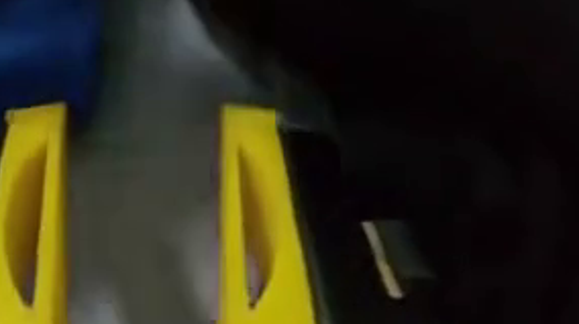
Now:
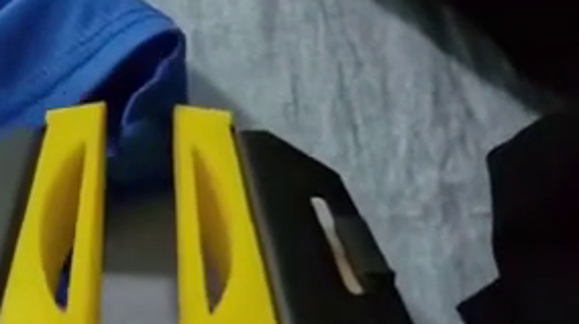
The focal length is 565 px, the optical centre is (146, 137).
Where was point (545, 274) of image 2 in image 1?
out of view
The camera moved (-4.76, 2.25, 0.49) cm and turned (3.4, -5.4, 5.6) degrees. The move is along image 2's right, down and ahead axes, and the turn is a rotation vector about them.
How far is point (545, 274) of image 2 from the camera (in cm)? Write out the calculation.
In image 1: out of view, so can't triangulate
Depth ≈ 13.6 cm
